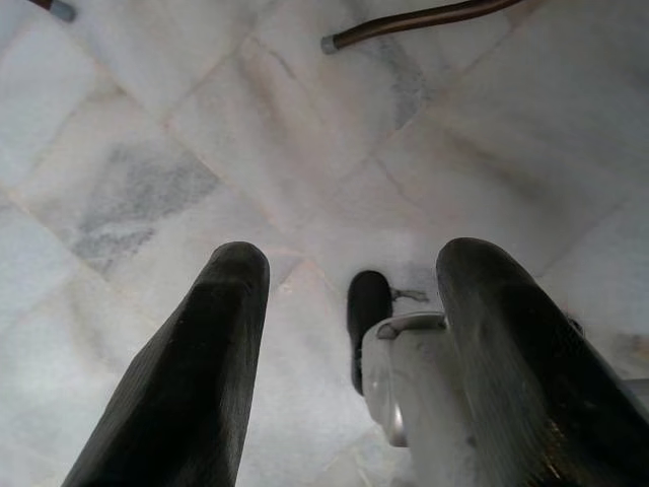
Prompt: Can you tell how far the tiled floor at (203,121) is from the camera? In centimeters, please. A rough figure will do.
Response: 66 centimeters

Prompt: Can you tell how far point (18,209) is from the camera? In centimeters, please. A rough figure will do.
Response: 66 centimeters

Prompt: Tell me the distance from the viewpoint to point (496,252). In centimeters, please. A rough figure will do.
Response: 9 centimeters

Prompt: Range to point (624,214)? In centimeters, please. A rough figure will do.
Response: 65 centimeters

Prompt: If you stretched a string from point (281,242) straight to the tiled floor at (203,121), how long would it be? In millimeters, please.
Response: 229 millimeters

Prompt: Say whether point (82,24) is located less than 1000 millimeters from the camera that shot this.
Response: Yep

